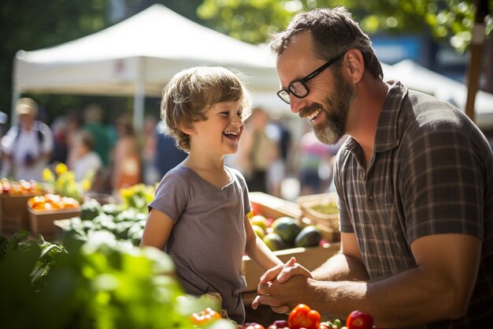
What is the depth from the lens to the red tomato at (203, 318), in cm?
172.1
